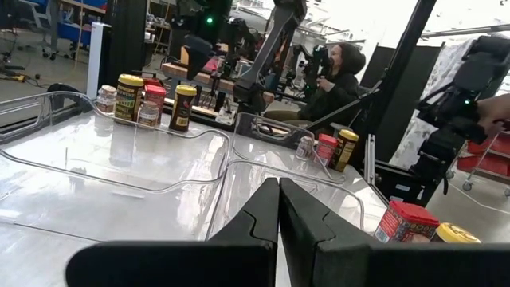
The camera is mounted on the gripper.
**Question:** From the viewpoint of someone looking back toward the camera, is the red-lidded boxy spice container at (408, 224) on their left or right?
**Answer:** left

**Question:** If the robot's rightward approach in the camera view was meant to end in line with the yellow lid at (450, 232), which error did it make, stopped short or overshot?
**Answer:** stopped short

